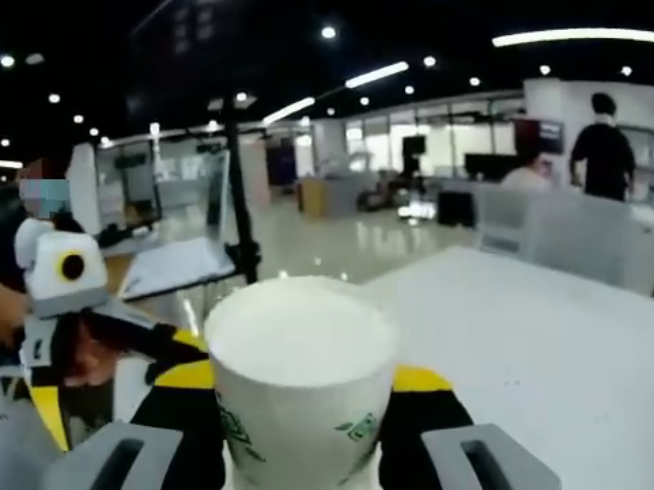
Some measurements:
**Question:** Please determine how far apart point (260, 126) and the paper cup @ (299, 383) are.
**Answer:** around 631 cm

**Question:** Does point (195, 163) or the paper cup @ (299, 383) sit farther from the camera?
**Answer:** point (195, 163)

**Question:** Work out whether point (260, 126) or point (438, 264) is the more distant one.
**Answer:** point (260, 126)

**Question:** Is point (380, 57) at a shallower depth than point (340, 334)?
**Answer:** no

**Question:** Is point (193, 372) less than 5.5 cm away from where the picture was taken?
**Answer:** no

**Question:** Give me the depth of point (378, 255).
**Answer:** around 356 cm

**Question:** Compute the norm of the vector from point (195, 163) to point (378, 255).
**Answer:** around 469 cm

